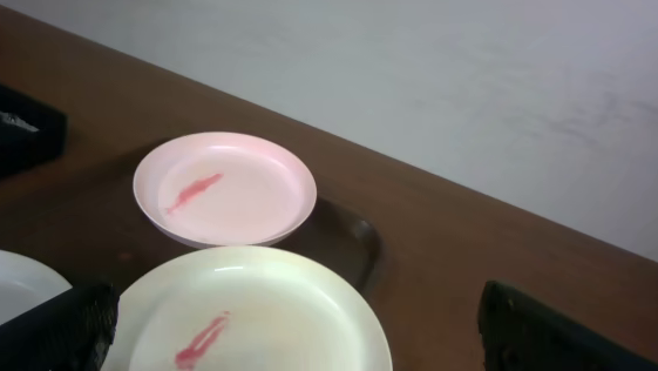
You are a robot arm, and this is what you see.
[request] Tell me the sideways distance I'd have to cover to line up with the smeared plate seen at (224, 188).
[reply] 82 mm to the left
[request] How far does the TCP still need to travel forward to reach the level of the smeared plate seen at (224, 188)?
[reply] 303 mm
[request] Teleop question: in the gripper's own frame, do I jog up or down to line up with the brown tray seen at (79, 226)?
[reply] down
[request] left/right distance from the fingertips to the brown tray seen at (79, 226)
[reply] 193 mm to the left
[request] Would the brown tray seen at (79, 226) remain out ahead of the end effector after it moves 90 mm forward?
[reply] yes
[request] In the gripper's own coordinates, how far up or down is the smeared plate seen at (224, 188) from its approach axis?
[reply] 137 mm down
